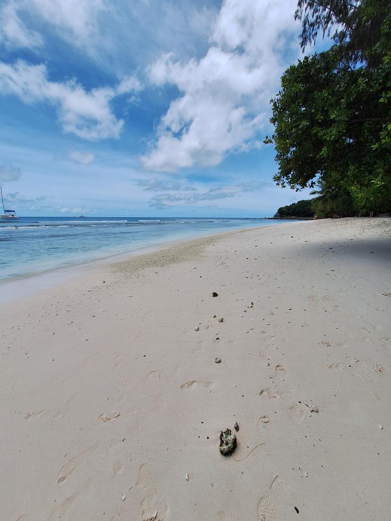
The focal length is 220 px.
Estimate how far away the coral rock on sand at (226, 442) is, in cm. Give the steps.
Edges: (228, 428), (228, 456)
True span: about 23.6 cm
Apparent span = 456 - 428 = 28 px
Distance = focal length * true span / apparent span = 220 * 23.6 / 28 = 185.4 cm
